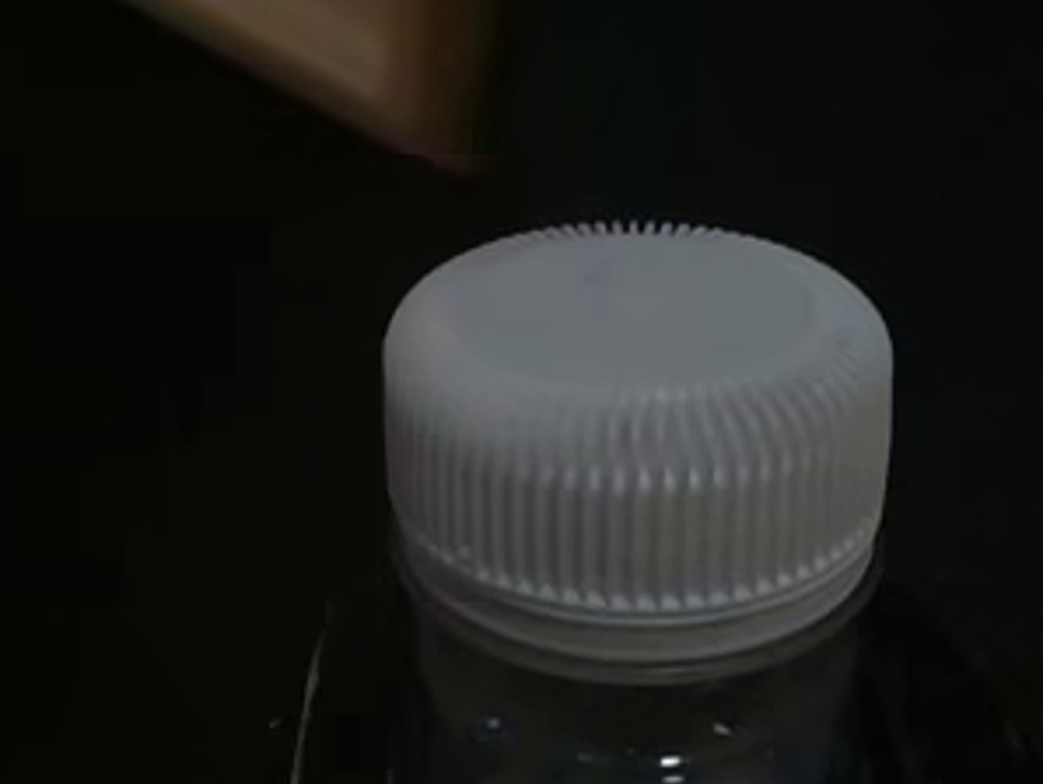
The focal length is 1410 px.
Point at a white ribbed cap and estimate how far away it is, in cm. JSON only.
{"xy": [638, 418], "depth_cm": 6.9}
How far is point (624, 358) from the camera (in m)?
0.073
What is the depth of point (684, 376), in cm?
7.1
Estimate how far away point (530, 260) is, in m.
0.084
